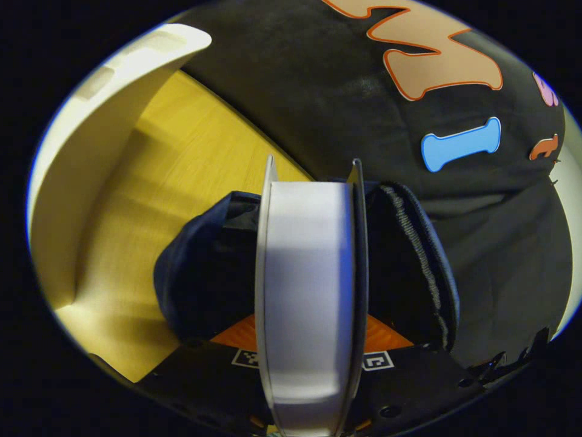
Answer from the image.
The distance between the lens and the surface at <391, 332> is 0.074 m.
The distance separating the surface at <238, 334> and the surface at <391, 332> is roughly 0.079 m.
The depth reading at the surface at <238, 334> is 0.081 m.
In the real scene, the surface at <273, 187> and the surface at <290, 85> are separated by 0.333 m, point to point.
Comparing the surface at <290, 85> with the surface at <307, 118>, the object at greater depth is the surface at <307, 118>.
